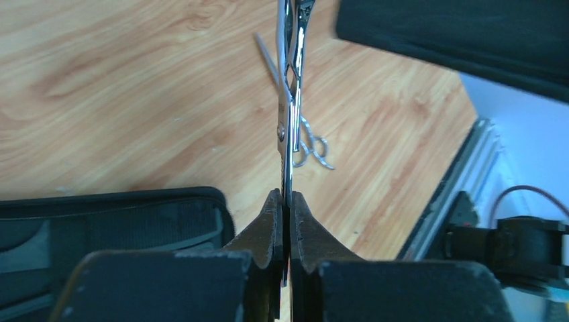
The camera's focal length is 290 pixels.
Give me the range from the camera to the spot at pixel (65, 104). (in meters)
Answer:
Maybe 0.205 metres.
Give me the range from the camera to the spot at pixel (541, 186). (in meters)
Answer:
Maybe 0.618 metres.
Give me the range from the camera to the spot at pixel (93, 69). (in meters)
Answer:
Maybe 0.217 metres.
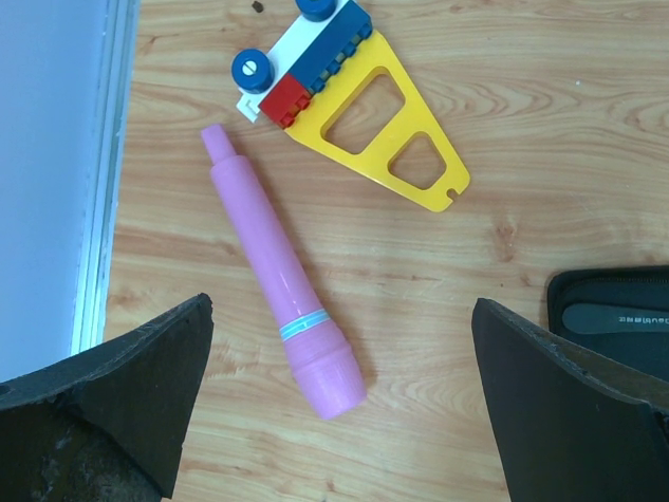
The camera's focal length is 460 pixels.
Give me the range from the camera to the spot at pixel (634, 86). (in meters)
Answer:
Maybe 0.297 metres.
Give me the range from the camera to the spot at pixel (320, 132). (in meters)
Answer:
Maybe 0.332 metres.
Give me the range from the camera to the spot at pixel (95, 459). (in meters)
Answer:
Maybe 0.080 metres.
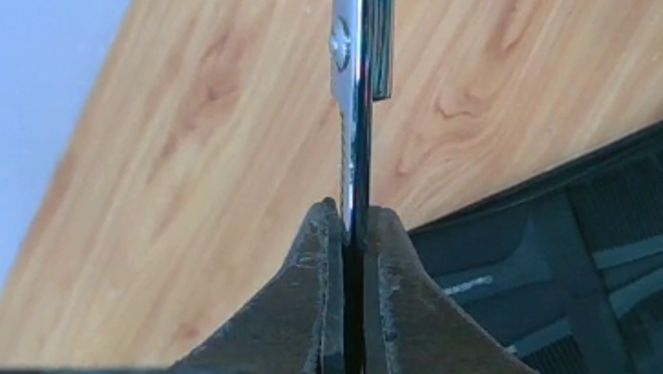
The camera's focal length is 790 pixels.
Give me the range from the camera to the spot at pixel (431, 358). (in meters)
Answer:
Maybe 0.079 metres.
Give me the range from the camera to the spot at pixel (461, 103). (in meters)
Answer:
Maybe 0.392 metres.
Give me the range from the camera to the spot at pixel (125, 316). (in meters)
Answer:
Maybe 0.584 metres.
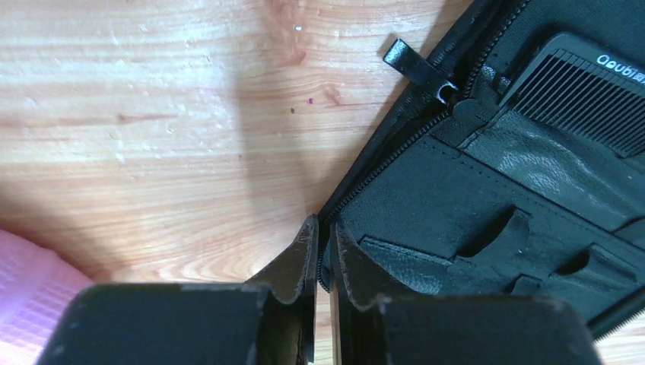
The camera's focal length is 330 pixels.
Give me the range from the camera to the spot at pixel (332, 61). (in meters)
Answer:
Maybe 0.115 metres.
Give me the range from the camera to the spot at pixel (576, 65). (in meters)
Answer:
Maybe 0.113 metres.
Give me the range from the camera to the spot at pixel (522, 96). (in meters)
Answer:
Maybe 0.122 metres.
